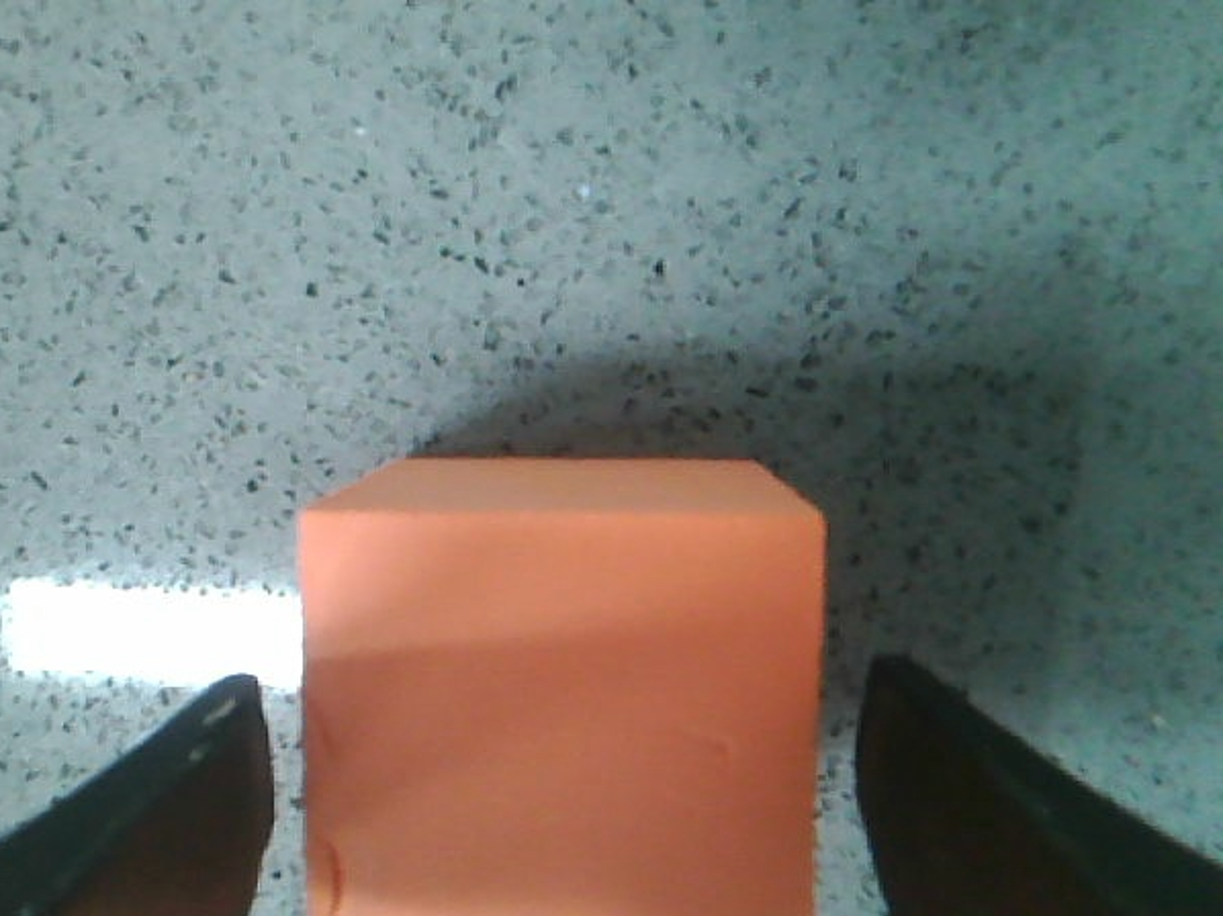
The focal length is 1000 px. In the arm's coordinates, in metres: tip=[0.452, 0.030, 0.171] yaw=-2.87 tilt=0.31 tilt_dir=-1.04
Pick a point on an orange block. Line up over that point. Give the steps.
Orange block: pixel (561, 653)
Where the gripper would land: (588, 740)
Gap right in the picture ≈ -0.002 m
Gap up in the picture ≈ 0.010 m
Picture right, in the arm's axes = (cos(yaw), sin(yaw)) = (cos(-2.87), sin(-2.87)) = (-0.963, -0.268)
Picture up, in the arm's axes = (-sin(yaw), cos(yaw)) = (0.268, -0.963)
Move = gap right * picture right + gap up * picture up = -0.002 * (-0.963, -0.268) + 0.010 * (0.268, -0.963) = (0.005, -0.009) m
Goal = tip + move = (0.452, 0.030) + (0.005, -0.009) = (0.457, 0.021) m
Length of the move = sqrt(0.005^2 + (-0.009)^2) = 0.010 m
Lined up already (within 0.02 m)? 0.010 < 0.02, so yes
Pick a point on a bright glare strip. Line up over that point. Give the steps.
Bright glare strip: pixel (88, 628)
Where the gripper would land: (588, 740)
Gap right in the picture ≈ -0.094 m
Gap up in the picture ≈ 0.001 m
Picture right, in the arm's axes = (cos(yaw), sin(yaw)) = (cos(-2.87), sin(-2.87)) = (-0.963, -0.268)
Picture up, in the arm's axes = (-sin(yaw), cos(yaw)) = (0.268, -0.963)
Move = gap right * picture right + gap up * picture up = -0.094 * (-0.963, -0.268) + 0.001 * (0.268, -0.963) = (0.091, 0.024) m
Goal = tip + move = (0.452, 0.030) + (0.091, 0.024) = (0.543, 0.054) m
Length of the move = sqrt(0.091^2 + 0.024^2) = 0.094 m
Lined up already (within 0.02 m)? 0.094 >= 0.02, so no
